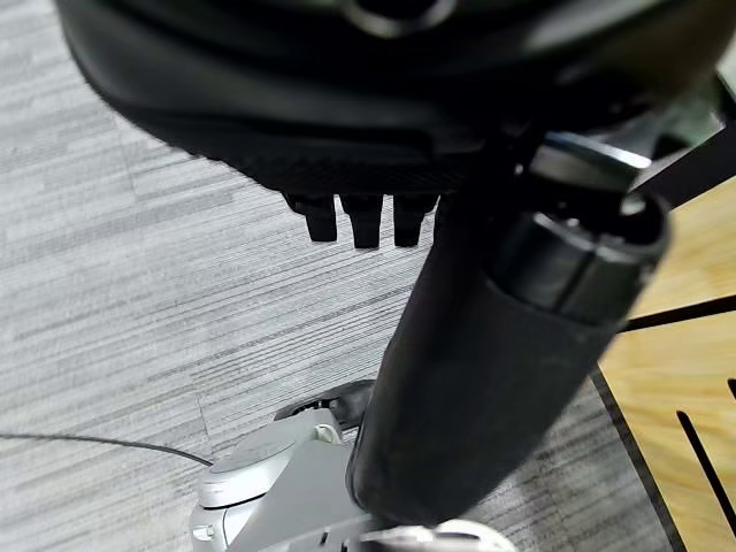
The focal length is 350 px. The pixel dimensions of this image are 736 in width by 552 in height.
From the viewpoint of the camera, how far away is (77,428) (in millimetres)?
564

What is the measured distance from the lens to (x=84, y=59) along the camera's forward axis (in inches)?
1.91

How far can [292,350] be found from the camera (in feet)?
2.003

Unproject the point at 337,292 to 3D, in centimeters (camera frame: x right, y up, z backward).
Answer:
(-9.1, -0.2, -64.1)

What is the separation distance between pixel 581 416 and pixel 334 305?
496 millimetres

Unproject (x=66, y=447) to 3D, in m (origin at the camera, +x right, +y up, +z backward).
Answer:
(-0.518, -0.251, -0.557)

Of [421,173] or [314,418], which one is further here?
[314,418]

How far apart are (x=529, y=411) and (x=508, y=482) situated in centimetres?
65.6

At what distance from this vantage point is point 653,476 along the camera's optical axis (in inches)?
22.56

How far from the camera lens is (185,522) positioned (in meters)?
0.547

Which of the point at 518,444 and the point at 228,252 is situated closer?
the point at 518,444

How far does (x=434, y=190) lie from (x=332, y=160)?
0.085 feet

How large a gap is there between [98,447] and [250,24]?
74.4cm

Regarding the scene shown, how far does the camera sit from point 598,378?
2.162 ft

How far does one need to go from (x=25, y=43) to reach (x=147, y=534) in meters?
1.031

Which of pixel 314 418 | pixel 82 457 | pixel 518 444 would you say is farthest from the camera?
pixel 82 457

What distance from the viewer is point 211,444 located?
0.572m

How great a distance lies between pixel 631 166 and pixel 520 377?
0.037 meters

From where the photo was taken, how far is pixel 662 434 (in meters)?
0.520

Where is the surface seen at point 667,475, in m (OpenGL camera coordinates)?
(0.435, -0.285, -0.543)

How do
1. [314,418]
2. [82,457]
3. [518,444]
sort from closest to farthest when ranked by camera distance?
1. [518,444]
2. [314,418]
3. [82,457]

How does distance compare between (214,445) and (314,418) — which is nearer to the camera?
(314,418)

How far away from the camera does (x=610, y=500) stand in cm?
61.5
